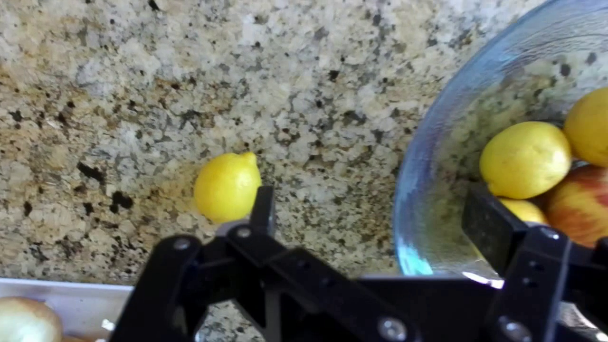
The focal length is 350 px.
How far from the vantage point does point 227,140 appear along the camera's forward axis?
338 millimetres

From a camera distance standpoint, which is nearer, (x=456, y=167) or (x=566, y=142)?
(x=566, y=142)

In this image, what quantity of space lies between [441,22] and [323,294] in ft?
0.940

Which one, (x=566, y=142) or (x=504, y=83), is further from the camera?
(x=504, y=83)

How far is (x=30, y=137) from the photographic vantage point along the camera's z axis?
35.0cm

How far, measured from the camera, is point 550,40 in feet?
0.829

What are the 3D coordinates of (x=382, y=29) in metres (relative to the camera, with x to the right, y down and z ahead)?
(0.065, -0.123, 0.299)

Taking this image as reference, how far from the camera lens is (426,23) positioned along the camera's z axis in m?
0.296

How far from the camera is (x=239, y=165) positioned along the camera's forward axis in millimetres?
304

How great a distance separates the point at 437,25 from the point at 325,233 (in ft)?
0.722

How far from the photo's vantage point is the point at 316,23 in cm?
30.1

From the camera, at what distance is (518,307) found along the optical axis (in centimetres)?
7.5

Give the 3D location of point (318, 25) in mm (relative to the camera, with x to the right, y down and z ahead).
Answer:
(11, -127, 301)

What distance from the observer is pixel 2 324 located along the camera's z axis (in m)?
0.336

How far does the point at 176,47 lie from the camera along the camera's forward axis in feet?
1.030

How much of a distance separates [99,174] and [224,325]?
0.715 ft

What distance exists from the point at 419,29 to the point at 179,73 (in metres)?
0.217

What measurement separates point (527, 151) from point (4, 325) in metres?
0.493

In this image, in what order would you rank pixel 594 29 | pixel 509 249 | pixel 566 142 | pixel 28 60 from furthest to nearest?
pixel 28 60 > pixel 566 142 > pixel 594 29 > pixel 509 249

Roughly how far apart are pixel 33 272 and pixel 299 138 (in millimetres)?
349

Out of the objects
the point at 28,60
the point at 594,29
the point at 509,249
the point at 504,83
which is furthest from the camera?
the point at 28,60

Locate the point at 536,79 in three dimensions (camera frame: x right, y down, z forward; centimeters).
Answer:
(19.9, -8.0, 30.1)
